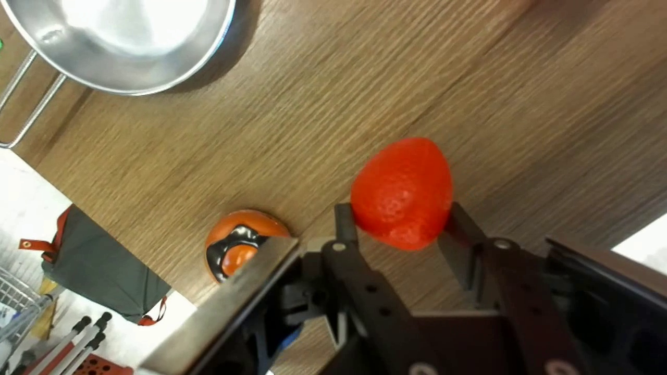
<question>Distance of the orange ball @ [405, 189] relative to pixel [217, 315]? Tell me briefly.</question>
<answer>Taking depth into account, pixel [217, 315] and the orange ball @ [405, 189] are 0.087 meters apart.</answer>
<question>How far back from the lens is pixel [123, 228]? Tell me briefly.</question>
<answer>Pixel [123, 228] sits 0.276 meters from the camera.</answer>
<question>Give me the depth of the orange ball @ [405, 189]. Tell me briefly.</question>
<answer>Relative to the camera, the orange ball @ [405, 189] sits at a depth of 0.152 meters.</answer>
<question>Depth estimate for pixel [602, 44], please. Tell me briefly.</question>
<answer>The estimated depth of pixel [602, 44] from the camera is 0.218 meters.</answer>
<question>need distance the plate @ [135, 41] to pixel [123, 228]
Tell me briefly.</question>
<answer>The plate @ [135, 41] and pixel [123, 228] sit about 0.130 meters from each other.</answer>
<question>Which of these two is further from the camera: pixel [569, 17], pixel [217, 315]? Tell me briefly.</question>
<answer>Looking at pixel [569, 17] and pixel [217, 315], the one further back is pixel [569, 17].</answer>
